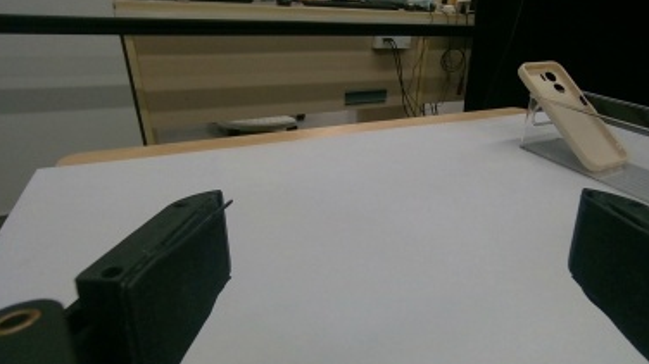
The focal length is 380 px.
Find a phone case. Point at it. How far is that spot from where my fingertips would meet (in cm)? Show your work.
Where the fingertips would meet: pixel (390, 207), depth ≈ 11.4 cm
Phone case: pixel (599, 152), depth ≈ 44.5 cm
Ahead = object depth − fingertip depth = 44.5 − 11.4 = 33.1 cm
Right of the fingertips ≈ 28.0 cm
Down from the fingertips ≈ -4.3 cm
Total distance = √(ahead² + right² + down²) = √(33.1² + 28.0² + (-4.3)²) = 43.6 cm
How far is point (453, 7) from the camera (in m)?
1.802
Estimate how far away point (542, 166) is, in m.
0.457
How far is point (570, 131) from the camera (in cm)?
44.8
